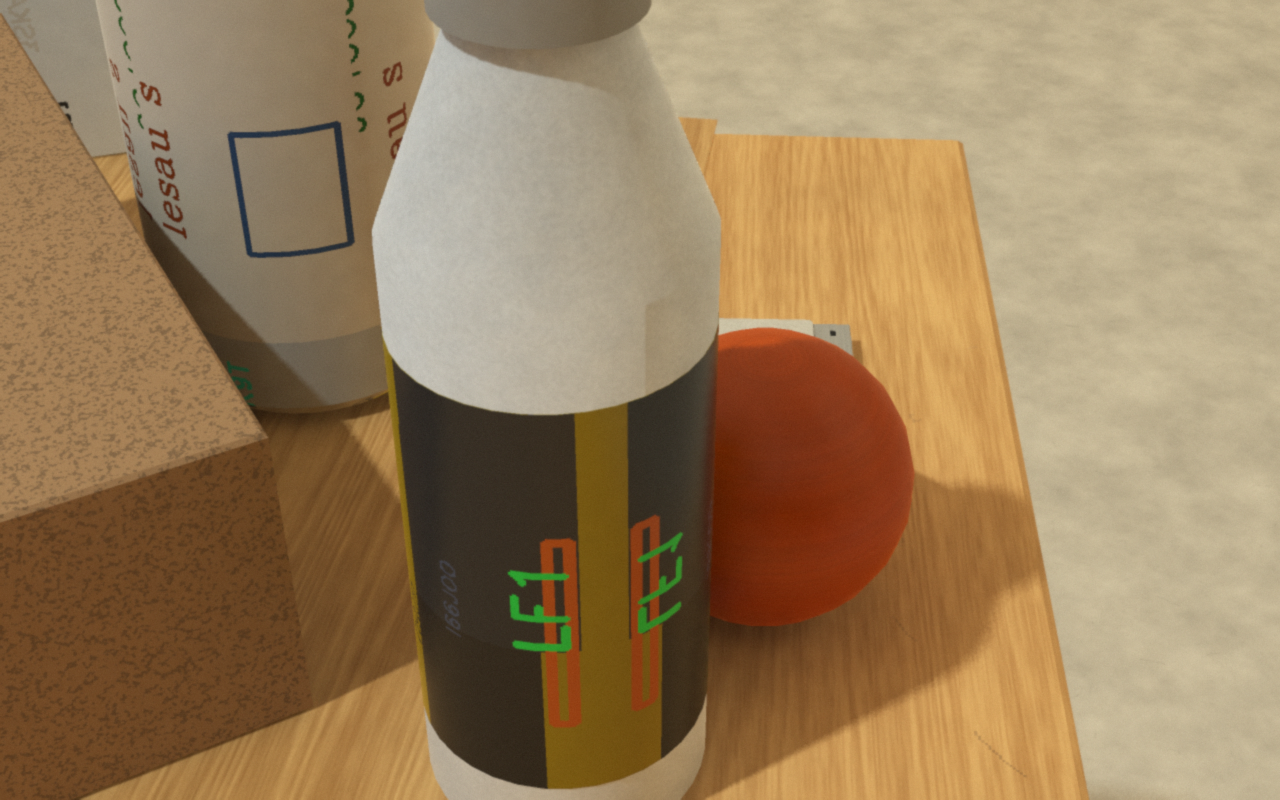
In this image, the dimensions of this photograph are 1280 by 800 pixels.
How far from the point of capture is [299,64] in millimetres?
331

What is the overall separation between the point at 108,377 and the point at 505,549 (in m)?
0.084

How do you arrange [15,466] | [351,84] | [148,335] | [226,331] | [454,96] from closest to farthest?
[454,96], [15,466], [148,335], [351,84], [226,331]

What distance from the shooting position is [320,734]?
0.310 meters

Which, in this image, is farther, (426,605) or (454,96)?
(426,605)

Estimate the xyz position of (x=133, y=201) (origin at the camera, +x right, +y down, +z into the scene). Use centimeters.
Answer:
(-13.8, -5.4, 46.4)

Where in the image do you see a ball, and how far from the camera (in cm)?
[801,478], 29.7 cm

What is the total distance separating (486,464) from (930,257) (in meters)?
0.228

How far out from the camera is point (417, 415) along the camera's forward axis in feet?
0.801

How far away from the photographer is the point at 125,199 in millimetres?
465

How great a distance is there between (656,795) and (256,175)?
149 mm

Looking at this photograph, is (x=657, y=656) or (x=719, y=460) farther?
(x=719, y=460)

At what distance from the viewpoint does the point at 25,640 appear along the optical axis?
0.274 m

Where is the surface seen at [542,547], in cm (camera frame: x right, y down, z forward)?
(-1.4, 2.2, 24.8)

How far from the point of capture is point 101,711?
0.950 ft

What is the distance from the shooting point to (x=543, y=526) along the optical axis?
246 millimetres

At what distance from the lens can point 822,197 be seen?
1.530 feet

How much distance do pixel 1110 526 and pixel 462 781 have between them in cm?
120.1
